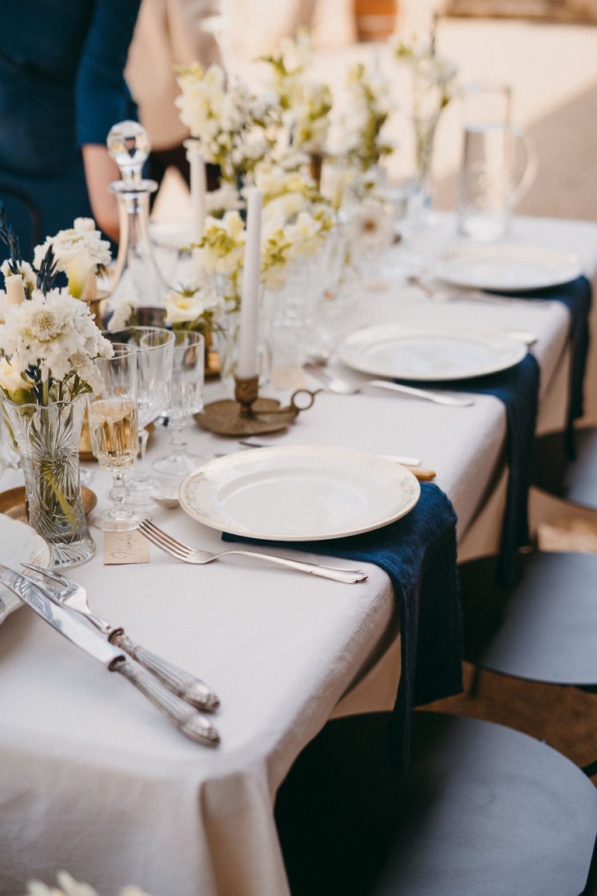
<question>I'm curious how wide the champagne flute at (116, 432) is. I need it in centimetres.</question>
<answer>4.7 cm.</answer>
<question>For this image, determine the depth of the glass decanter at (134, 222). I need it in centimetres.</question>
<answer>188.1 cm.</answer>
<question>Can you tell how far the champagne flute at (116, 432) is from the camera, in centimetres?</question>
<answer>150.5 cm.</answer>
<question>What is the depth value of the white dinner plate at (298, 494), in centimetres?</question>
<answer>159.0 cm.</answer>
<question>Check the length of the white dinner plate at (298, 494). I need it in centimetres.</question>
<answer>25.1 cm.</answer>
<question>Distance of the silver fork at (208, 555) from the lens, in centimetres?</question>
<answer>148.0 cm.</answer>
